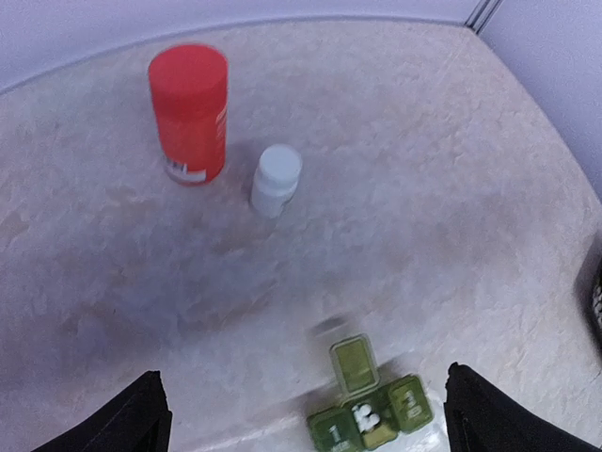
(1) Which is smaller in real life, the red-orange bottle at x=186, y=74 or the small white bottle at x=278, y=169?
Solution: small white bottle
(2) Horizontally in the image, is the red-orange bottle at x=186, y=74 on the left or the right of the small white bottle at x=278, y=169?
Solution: left
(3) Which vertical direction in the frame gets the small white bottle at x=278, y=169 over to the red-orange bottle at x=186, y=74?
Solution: up
